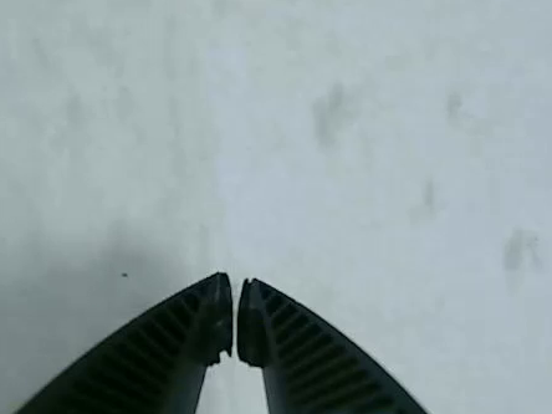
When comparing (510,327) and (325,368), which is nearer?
(325,368)

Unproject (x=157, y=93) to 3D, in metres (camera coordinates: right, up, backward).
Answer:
(-0.032, 0.030, -0.149)

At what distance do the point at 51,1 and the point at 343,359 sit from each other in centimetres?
11.4

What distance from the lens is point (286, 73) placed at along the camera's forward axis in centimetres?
16.4

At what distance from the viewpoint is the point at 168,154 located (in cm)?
14.8

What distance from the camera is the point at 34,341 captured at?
0.430 ft

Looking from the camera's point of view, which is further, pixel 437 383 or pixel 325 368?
pixel 437 383

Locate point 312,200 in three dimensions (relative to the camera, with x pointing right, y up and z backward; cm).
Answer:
(1.1, 0.2, -16.2)

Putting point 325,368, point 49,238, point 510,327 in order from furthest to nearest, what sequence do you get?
point 510,327 > point 49,238 > point 325,368

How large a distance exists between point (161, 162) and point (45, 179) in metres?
0.029

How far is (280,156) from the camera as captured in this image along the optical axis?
0.525 feet

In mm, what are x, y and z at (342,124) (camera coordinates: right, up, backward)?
(20, 25, -169)

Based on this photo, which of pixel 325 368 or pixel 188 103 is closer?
pixel 325 368

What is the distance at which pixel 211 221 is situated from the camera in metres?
0.150

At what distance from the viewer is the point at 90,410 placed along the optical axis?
8.7cm

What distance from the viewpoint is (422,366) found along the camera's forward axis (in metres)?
0.167

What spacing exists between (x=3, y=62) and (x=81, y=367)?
0.082m

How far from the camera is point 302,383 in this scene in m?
0.095

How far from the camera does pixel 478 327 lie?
0.176 meters

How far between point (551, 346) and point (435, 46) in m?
0.104

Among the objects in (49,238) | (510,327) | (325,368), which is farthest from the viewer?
(510,327)

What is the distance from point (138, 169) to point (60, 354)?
4.9 centimetres

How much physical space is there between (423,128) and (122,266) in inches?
4.01
